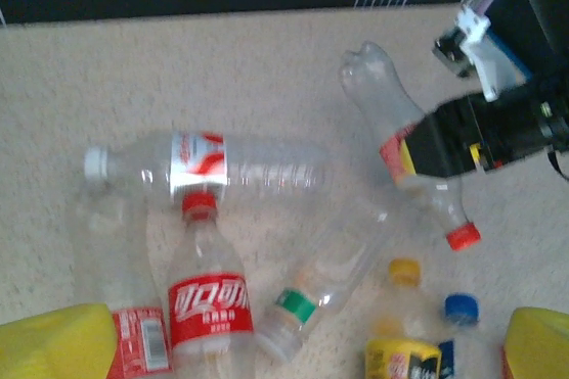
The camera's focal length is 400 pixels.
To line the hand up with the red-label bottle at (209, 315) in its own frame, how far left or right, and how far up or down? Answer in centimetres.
Left by 7.1 centimetres / down by 14.3 centimetres.
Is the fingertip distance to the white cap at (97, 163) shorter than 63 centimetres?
Yep.
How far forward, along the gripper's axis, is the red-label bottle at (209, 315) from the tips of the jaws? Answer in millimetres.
Approximately 142 millimetres.
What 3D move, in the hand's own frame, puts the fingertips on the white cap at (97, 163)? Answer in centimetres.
Left by 18.2 centimetres / down by 6.9 centimetres / forward by 23.9 centimetres.
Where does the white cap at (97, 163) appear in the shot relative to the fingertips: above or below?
Above.
